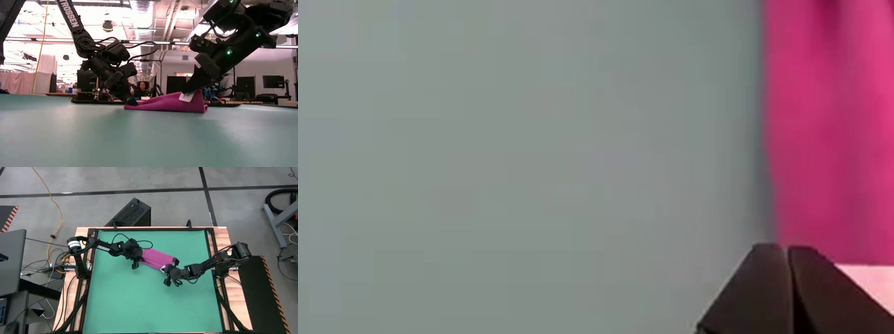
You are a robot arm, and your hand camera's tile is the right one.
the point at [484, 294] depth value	18.2 cm.
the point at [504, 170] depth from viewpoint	20.4 cm.
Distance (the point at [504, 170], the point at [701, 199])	5.9 cm.
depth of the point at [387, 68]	23.0 cm.
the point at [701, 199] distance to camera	19.7 cm.
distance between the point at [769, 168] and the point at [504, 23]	10.5 cm.
